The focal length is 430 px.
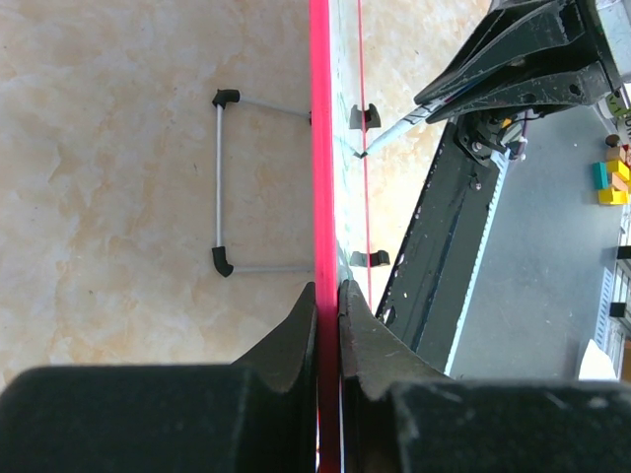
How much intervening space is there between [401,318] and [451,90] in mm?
260

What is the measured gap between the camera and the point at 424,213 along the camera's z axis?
1.647ft

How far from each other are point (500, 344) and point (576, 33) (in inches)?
17.42

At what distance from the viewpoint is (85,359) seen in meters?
0.289

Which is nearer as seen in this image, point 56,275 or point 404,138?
point 56,275

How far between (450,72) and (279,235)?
193 millimetres

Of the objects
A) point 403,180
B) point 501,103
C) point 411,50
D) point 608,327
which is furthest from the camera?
point 608,327

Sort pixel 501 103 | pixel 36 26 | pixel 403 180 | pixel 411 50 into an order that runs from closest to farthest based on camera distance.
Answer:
1. pixel 501 103
2. pixel 36 26
3. pixel 403 180
4. pixel 411 50

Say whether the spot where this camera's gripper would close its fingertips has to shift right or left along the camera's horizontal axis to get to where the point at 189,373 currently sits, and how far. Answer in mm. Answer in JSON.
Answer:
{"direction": "left", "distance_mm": 16}

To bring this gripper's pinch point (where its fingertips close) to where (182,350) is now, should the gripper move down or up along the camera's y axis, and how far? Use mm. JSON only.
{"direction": "down", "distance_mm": 67}

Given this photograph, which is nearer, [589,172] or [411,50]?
[411,50]

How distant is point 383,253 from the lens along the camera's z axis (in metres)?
0.406

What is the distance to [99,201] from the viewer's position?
304 millimetres

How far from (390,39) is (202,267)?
35.5 centimetres

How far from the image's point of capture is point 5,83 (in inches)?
11.03

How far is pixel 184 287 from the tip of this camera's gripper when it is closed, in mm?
212

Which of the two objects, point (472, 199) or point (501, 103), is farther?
point (472, 199)

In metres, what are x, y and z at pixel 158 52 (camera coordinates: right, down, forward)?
(-0.124, -0.146, 0.340)

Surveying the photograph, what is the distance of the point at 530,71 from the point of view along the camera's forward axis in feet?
0.805

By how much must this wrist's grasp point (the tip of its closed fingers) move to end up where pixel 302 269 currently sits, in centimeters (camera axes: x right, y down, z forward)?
(-1.7, 1.1, 24.3)

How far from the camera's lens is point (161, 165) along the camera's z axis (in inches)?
13.06

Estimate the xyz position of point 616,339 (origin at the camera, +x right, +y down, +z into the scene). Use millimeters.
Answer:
(564, 193, 769)

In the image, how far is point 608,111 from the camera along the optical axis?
2.744ft

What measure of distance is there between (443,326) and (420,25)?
381 millimetres

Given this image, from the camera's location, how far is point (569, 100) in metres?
0.231

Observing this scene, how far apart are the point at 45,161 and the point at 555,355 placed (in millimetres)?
688

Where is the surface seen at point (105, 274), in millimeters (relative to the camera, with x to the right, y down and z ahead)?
(-146, 27, 302)
